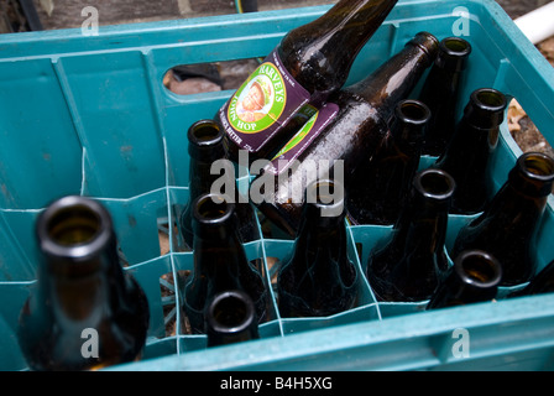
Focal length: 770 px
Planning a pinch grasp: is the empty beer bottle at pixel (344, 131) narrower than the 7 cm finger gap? yes
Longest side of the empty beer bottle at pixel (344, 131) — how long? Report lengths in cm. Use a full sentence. Lengthwise, the empty beer bottle at pixel (344, 131) comes in at around 18.6 cm.
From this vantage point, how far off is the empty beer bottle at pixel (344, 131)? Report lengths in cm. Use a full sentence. The empty beer bottle at pixel (344, 131) is at a depth of 57.9 cm.
